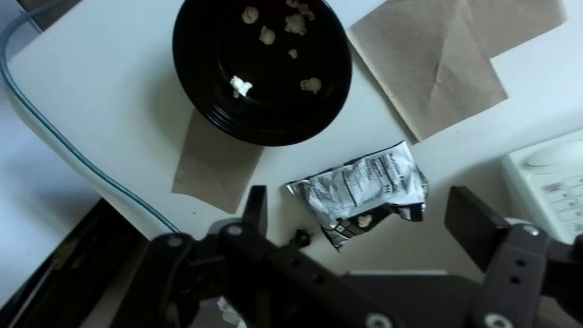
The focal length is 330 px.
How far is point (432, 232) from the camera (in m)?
0.51
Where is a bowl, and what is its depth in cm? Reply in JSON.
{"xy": [268, 68], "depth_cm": 38.6}
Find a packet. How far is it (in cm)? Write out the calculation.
Position in the image: (364, 184)
Endpoints: (315, 216), (424, 175)
Apparent size = sqrt((424 - 315)^2 + (216 - 175)^2) = 116 px
Real size ≈ 15.0 cm
Depth = focal length * real size / apparent size = 330 * 15.0 / 116 = 42.7 cm
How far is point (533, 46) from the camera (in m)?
0.33
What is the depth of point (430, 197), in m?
0.47
